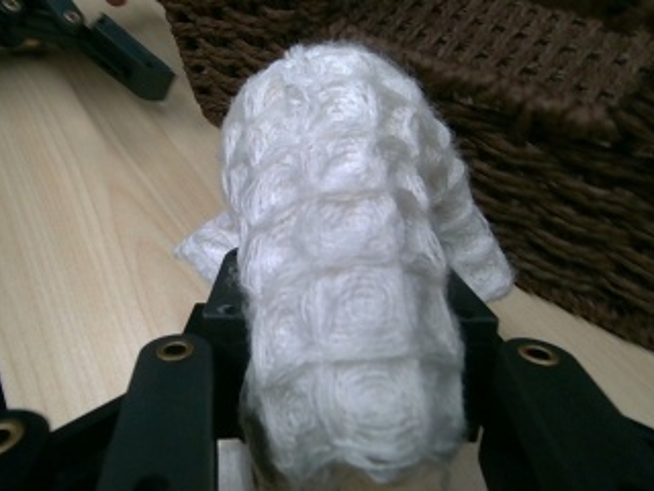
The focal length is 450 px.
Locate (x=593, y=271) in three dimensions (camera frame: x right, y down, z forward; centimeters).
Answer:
(7.9, 0.8, 14.0)

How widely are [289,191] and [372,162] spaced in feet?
0.046

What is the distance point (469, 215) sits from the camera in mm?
94

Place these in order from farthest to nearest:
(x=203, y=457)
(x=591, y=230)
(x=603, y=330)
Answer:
(x=603, y=330)
(x=591, y=230)
(x=203, y=457)

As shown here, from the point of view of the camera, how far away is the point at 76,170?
0.211 metres

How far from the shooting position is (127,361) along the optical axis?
15.5 cm

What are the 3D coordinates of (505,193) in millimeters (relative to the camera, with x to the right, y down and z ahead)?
(53, -15, 137)

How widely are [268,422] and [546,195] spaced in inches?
4.09

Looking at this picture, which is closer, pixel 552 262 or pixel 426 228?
pixel 426 228

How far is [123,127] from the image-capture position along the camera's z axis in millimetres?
226

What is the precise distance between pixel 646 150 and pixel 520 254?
53mm

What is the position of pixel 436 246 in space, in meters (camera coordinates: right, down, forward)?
(0.017, 0.000, 0.072)

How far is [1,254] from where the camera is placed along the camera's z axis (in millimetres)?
184

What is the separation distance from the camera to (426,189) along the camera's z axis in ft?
0.250

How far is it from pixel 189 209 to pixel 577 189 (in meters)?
0.146

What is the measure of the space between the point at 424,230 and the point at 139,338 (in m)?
0.128

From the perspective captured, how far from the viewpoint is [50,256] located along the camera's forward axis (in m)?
0.182

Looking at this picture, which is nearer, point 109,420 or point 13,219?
point 109,420

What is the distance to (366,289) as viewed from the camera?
0.063m

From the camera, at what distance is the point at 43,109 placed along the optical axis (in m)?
0.240

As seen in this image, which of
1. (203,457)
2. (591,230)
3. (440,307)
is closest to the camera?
(203,457)

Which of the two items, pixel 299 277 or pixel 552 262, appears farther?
pixel 552 262

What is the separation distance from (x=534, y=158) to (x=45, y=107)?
252mm
